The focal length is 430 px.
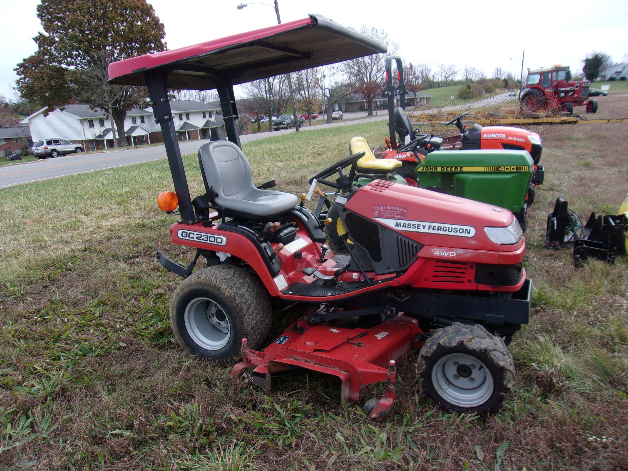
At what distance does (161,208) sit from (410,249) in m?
1.64

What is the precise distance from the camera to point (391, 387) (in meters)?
2.24

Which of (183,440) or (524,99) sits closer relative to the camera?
(183,440)

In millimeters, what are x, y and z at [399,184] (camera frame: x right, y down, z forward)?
(536, -318, 2688)

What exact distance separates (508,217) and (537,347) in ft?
2.76

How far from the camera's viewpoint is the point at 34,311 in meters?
3.72

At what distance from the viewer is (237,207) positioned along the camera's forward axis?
3002mm

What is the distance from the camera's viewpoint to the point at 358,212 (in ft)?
8.56

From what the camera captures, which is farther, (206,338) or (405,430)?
(206,338)

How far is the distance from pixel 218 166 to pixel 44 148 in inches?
1294

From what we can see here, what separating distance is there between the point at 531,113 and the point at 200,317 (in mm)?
12110

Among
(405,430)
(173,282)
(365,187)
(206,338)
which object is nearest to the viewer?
(405,430)

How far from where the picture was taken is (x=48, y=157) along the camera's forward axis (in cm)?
2942

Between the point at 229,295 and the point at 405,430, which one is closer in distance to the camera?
the point at 405,430

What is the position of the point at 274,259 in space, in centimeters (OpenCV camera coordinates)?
(-27, 16, 291)

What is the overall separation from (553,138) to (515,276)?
13186mm

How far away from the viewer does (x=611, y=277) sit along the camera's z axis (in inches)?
139

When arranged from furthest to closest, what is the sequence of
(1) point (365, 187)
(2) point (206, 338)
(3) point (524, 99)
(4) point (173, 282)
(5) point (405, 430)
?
1. (3) point (524, 99)
2. (4) point (173, 282)
3. (2) point (206, 338)
4. (1) point (365, 187)
5. (5) point (405, 430)

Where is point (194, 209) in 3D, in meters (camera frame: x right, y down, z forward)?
(-0.97, -0.21, 3.50)

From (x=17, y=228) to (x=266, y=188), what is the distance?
4426 mm

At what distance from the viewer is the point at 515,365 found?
8.58 feet

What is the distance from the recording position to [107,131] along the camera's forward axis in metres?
48.4

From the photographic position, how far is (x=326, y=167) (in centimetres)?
1034
